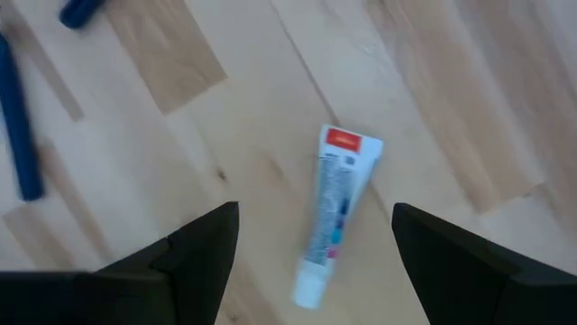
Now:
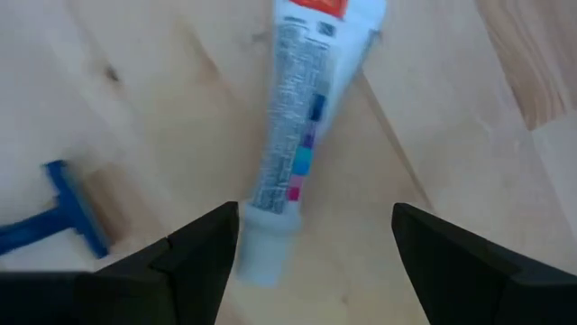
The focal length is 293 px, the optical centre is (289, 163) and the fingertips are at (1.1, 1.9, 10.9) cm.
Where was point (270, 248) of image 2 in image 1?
[315, 286]
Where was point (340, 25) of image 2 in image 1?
[357, 157]
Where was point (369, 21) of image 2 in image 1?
[374, 154]
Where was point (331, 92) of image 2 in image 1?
[353, 197]
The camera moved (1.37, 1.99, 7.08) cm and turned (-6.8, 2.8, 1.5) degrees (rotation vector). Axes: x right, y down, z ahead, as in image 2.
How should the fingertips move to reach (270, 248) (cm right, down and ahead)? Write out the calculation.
Same point in image 1: (315, 286)
Lens distortion: small
Without the rotation = (315, 286) rotated by (6.8, -2.8, -1.5) degrees = (302, 246)
Shift in x = 302 - 270 = 32 px
Pixels from centre = 302 - 289 = 13 px
Depth = (focal length * move right - pixels from centre * move ahead) / shift = (293 * 1.37 - 13 * 7.08) / 32 = (401.41 - 92.04) / 32 = 309.37 / 32 = 9.7 cm
Right of the camera = (x - centre x) * depth / focal length = (270 - 289) * 9.7 / 293 = -0.6 cm
Down from the camera = (y - centre y) * depth / focal length = (248 - 163) * 9.7 / 293 = 2.8 cm
Offset = (right, down, depth) - fingertips = (-0.6, 2.8, 9.7) - (1.1, 1.9, 10.9) = (-1.7, 0.9, -1.2) cm
Between the fingers? yes
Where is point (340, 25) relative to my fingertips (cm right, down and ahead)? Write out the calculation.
Same point in image 1: (357, 157)
Lens distortion: small
Without the rotation = (357, 157) rotated by (6.8, -2.8, -1.5) degrees = (342, 121)
Shift in y = 121 - 25 = 96 px
Pixels from centre = 121 - 163 = -42 px
Depth = (focal length * move down - pixels from centre * move ahead) / shift = (293 * 1.99 - (-42) * 7.08) / 96 = (583.07 - (-297.36)) / 96 = 880.43 / 96 = 9.2 cm
Right of the camera = (x - centre x) * depth / focal length = (340 - 289) * 9.2 / 293 = 1.6 cm
Down from the camera = (y - centre y) * depth / focal length = (25 - 163) * 9.2 / 293 = -4.3 cm
Offset = (right, down, depth) - fingertips = (1.6, -4.3, 9.2) - (1.1, 1.9, 10.9) = (0.5, -6.2, -1.7) cm
Between the fingers? no
